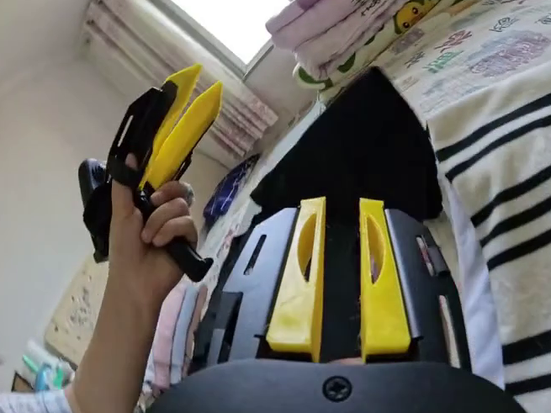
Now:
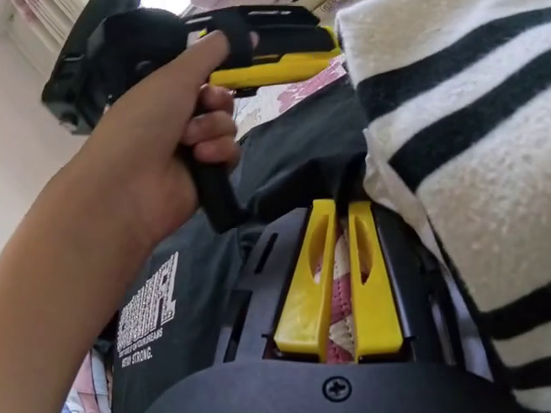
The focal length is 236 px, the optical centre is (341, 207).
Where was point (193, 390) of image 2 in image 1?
on the gripper
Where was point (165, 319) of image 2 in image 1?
hidden
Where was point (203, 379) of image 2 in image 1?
on the gripper
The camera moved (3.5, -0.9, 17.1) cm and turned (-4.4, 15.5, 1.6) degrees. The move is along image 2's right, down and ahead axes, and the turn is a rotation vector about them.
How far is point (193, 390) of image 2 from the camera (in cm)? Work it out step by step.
Match in image 1: it moves with the camera, so can't triangulate
Depth by eye ~ 4.1 cm
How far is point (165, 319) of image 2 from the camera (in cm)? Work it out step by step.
Match in image 1: hidden, so can't triangulate
Depth by eye ~ 25.8 cm
